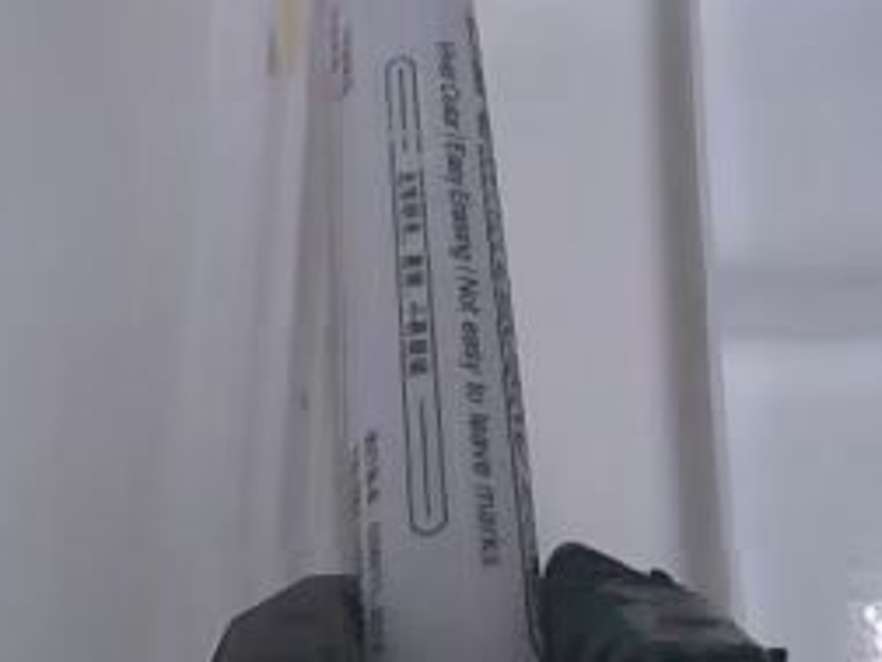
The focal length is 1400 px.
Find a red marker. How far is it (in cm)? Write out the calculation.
Location: (432, 355)
Endpoints: (341, 378), (516, 367)
Apparent span = √((516 - 341)² + (378 - 367)²) = 175 px
Actual span ≈ 1.3 cm
Depth = focal length × actual span / apparent span = 1400 × 1.3 / 175 = 10.4 cm
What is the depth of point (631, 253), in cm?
17.3
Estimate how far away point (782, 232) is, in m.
0.172
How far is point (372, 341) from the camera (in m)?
0.107
